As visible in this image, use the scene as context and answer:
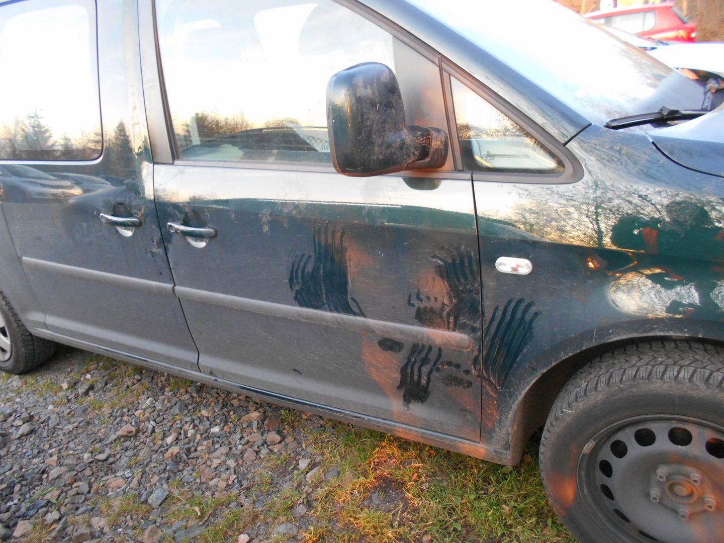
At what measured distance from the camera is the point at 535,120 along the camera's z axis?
143 cm

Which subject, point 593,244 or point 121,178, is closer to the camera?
point 593,244

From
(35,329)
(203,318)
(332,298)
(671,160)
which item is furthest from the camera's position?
(35,329)

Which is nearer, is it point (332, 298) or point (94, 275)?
point (332, 298)

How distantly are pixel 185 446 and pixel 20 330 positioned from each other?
1.27 meters

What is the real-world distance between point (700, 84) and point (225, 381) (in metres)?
2.20

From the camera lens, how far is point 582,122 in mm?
1426

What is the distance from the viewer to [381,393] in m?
1.89

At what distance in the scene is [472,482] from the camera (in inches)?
80.4

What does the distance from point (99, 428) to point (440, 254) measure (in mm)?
1974

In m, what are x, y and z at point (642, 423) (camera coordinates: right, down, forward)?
(0.75, 0.40, 1.47)

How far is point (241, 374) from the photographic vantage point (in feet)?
7.16

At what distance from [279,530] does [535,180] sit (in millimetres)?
1465

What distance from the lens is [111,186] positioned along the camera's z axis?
2.10 metres

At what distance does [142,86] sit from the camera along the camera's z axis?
1973 mm

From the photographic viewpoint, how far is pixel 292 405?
6.98ft

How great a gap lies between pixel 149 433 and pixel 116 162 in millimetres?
1252

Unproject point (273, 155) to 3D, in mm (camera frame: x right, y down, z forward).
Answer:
(-293, -383, 1817)

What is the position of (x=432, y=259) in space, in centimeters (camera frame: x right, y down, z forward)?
(20, -3, 158)

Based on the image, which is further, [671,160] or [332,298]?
[332,298]

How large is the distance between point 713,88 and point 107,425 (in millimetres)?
2969

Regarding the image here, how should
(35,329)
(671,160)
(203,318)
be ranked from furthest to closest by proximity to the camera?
(35,329), (203,318), (671,160)

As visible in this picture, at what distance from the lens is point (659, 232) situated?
1.30 m
